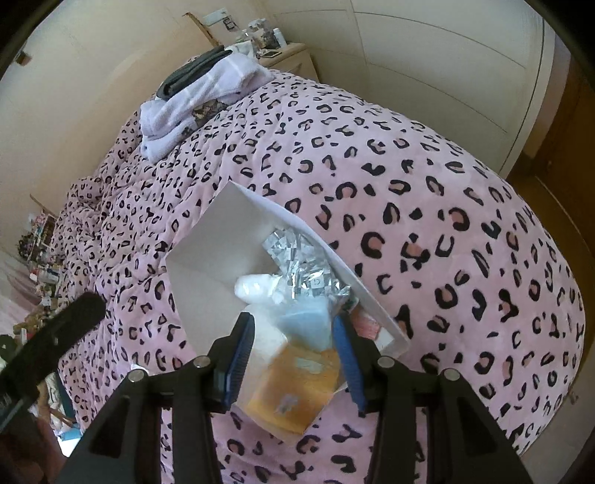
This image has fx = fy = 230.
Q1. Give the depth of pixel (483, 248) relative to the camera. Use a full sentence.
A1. The camera's distance to pixel (483, 248) comes out to 243 mm.

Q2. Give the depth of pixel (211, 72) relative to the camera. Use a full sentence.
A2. The camera's distance to pixel (211, 72) comes out to 532 mm.

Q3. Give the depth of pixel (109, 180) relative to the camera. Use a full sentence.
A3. The camera's distance to pixel (109, 180) comes out to 707 mm.

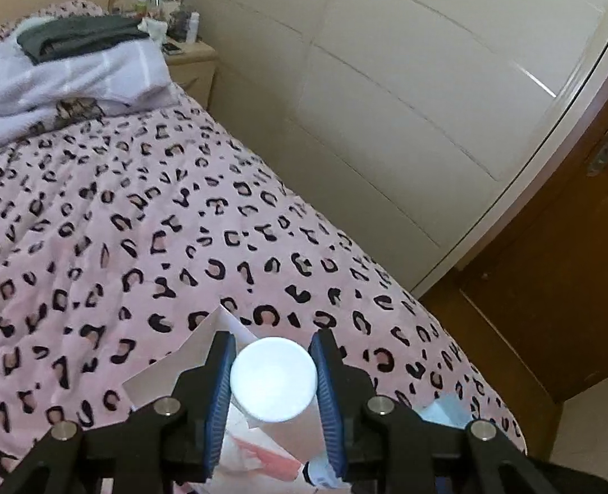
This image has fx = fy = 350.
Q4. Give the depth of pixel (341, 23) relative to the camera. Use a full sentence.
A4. The camera's distance to pixel (341, 23) comes out to 938 mm.

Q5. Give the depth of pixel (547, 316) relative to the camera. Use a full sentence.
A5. The camera's distance to pixel (547, 316) comes out to 1253 mm.

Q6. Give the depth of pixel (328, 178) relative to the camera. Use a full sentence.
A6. The camera's distance to pixel (328, 178) comes out to 1256 mm.

